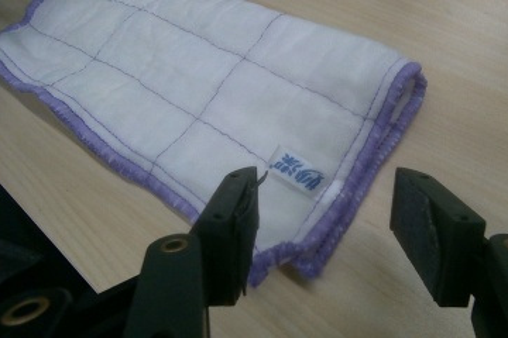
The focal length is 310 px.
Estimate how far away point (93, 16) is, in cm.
23.0
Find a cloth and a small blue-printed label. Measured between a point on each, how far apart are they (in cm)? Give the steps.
Cloth: at (203, 88), depth ≈ 18.3 cm
Small blue-printed label: at (292, 168), depth ≈ 15.0 cm
Gap across the image ≈ 7.2 cm
Depth gap = 18.3 - 15.0 = 3.3 cm
Distance = sqrt(gap across the image^2 + depth gap^2) = sqrt(7.2^2 + 3.3^2) = 7.9 cm
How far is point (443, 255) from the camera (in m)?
0.070
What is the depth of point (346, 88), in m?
0.154
